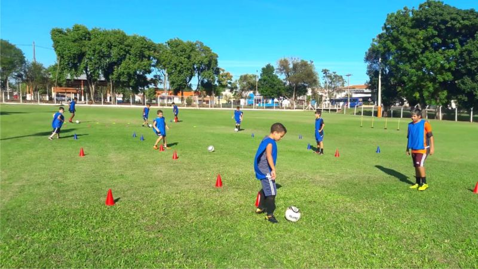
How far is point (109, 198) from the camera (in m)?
6.430
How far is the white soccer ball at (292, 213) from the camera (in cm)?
572.7
